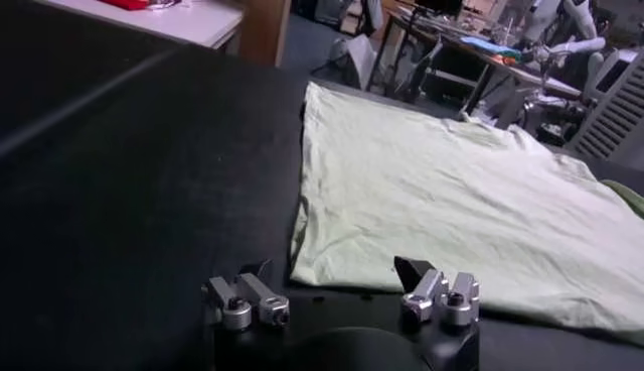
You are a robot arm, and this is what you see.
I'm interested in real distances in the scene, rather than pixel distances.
Question: How far off is the point at (580,356) from the point at (311,170)?
Answer: 28.5 cm

Question: Can you tell me which is farther away, the point at (256,135) or the point at (593,63)?
Answer: the point at (593,63)

Question: need distance the point at (593,63) to the point at (576,279)
Answer: 211.4 cm

Question: I need to know if the point at (576,279) is closer than 10 cm to the camera.
Answer: nope

